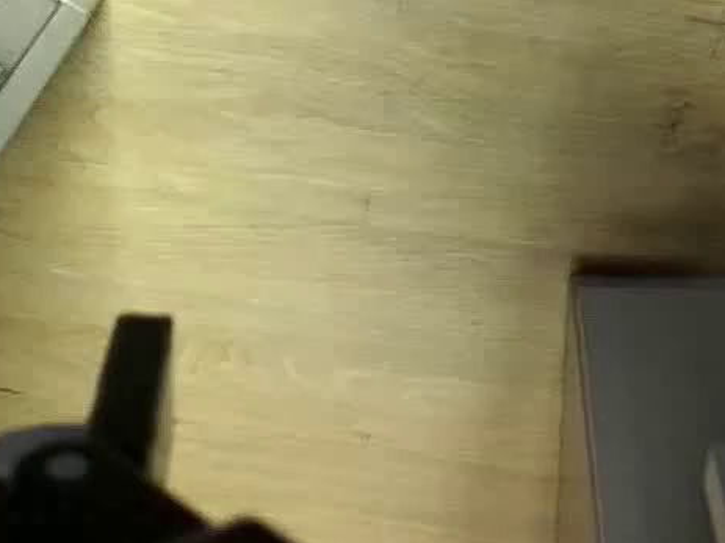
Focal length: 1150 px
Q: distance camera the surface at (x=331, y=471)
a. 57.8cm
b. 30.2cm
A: a. 57.8cm
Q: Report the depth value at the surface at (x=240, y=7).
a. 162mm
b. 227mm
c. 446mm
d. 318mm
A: c. 446mm
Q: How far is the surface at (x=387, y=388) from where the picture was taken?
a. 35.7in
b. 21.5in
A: b. 21.5in
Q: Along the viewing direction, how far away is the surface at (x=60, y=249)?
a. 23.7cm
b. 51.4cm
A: b. 51.4cm
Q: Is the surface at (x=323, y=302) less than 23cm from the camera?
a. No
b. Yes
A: a. No
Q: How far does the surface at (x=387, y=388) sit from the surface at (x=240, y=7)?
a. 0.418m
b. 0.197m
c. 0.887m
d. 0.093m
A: b. 0.197m
